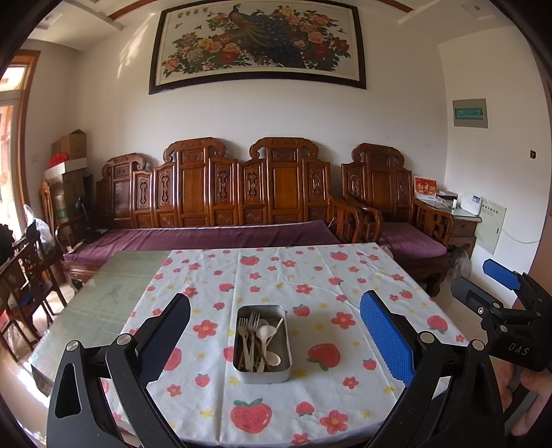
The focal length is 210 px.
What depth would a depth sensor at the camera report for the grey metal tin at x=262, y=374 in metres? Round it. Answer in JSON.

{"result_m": 0.4}

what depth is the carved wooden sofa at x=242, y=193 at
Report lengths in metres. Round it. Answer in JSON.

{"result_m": 1.6}

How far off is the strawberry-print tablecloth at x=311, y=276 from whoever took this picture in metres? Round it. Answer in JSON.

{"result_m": 0.8}

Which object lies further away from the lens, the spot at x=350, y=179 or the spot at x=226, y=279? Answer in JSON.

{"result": "spot at x=350, y=179"}

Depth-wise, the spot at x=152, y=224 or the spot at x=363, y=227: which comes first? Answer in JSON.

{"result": "spot at x=363, y=227"}

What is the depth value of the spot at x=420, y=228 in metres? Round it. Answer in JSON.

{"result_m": 1.5}

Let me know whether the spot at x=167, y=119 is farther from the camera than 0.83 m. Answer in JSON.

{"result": true}

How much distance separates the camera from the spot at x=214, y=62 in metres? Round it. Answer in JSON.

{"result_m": 1.2}

